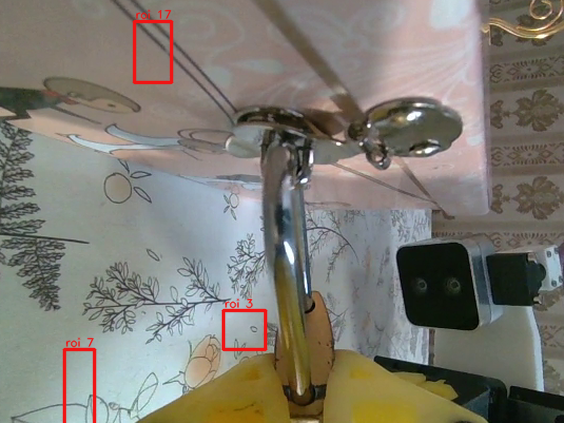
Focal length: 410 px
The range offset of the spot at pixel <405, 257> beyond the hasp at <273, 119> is 13.1 centimeters.
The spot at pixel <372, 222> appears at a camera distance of 32.6 centimeters.
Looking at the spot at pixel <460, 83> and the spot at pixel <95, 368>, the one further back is the spot at pixel <95, 368>.
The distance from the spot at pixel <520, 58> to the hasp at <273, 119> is 74.5 centimeters.
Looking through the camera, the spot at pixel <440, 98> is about 6.2 centimeters away.
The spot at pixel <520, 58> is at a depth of 65.8 centimeters.
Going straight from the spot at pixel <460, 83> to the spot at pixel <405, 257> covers 15.3 centimeters.
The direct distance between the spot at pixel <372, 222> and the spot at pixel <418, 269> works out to 13.2 centimeters.
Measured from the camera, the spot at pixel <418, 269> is 19.6 centimeters away.
